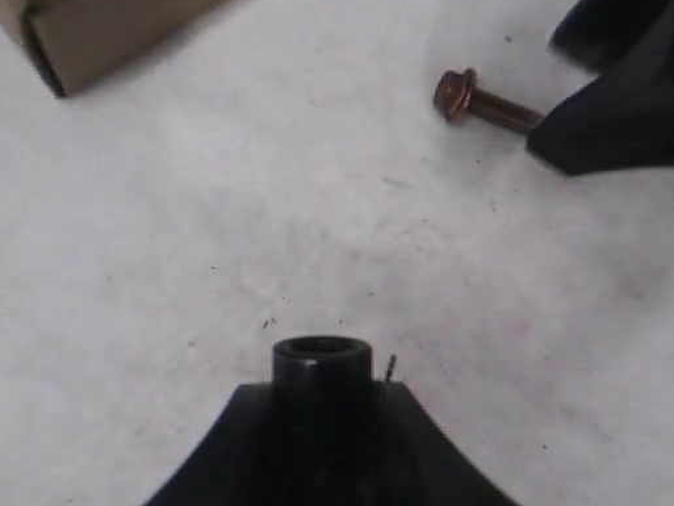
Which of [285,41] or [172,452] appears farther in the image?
[285,41]

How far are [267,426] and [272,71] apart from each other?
16.9 cm

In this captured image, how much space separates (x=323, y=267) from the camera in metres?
0.230

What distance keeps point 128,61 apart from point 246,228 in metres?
0.073

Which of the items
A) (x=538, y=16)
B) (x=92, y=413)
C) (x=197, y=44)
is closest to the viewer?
(x=92, y=413)

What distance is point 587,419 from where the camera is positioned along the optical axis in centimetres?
24.0

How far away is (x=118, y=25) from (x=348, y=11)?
3.50 inches

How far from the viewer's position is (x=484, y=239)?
245 millimetres

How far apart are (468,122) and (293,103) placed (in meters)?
0.068

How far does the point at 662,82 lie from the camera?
15.0 cm

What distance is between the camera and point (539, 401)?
9.34 inches

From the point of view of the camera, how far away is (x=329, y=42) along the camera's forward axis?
24.6 centimetres

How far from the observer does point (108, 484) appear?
20.1 centimetres

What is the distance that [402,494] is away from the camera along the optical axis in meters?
0.084

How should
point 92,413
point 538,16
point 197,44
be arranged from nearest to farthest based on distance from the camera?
1. point 92,413
2. point 197,44
3. point 538,16

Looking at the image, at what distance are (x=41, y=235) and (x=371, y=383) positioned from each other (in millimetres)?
147

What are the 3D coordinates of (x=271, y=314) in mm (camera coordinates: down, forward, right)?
(22, 222, -23)

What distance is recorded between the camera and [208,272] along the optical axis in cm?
22.0

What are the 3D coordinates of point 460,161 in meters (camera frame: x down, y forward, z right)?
(-0.035, 0.249, 0.047)

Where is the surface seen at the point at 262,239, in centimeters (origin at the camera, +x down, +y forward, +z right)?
(-0.5, 22.7, -2.7)

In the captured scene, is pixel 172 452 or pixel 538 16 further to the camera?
pixel 538 16

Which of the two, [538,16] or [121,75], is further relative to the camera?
[538,16]
